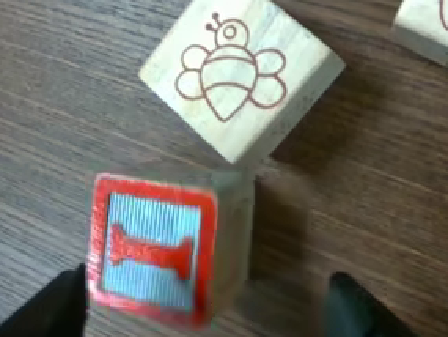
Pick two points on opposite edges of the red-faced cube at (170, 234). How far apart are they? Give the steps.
True size ≈ 3.0 cm
Endpoints: (170, 180), (170, 322)
Size in the image = 322 − 180 = 142 px
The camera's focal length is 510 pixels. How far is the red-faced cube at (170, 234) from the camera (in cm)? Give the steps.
Depth = focal length × true size / size in the image = 510 × 3.0 / 142 = 10.8 cm
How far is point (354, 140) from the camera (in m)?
0.123
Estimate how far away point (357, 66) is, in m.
0.123
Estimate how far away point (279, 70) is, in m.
0.099
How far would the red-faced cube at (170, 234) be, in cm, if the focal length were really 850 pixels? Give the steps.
Depth = focal length × true size / size in the image = 850 × 3.0 / 142 = 18.0 cm
